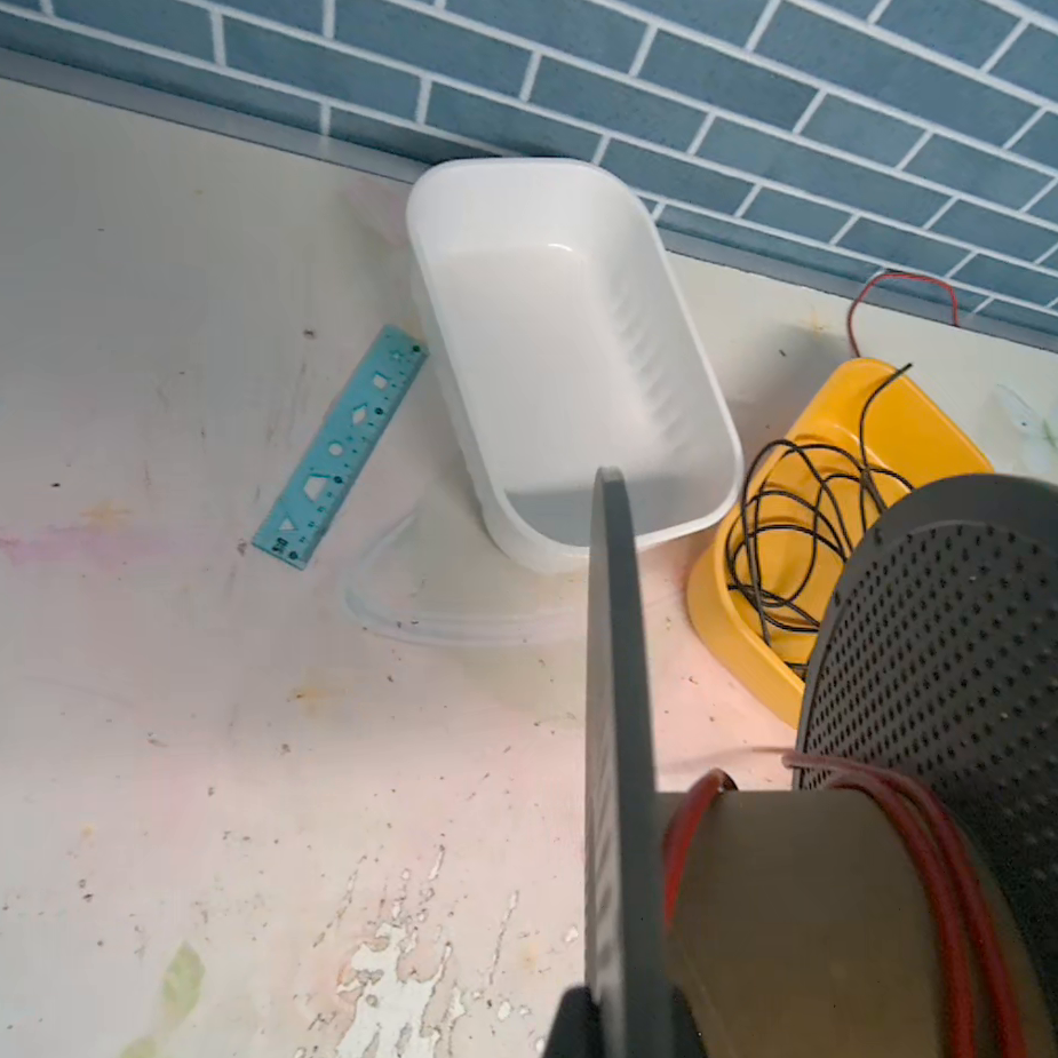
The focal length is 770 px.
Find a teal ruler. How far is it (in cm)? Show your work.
Position in the image: (341, 443)
Edges: (277, 557), (410, 336)
Span in the image = sqrt((410 - 277)**2 + (557 - 336)**2) = 258 px
Physical span ~ 15.6 cm
Distance = focal length * physical span / span in the image = 770 * 15.6 / 258 = 46.6 cm
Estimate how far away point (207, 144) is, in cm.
48.2
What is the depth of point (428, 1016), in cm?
38.4
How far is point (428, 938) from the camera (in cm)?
39.4
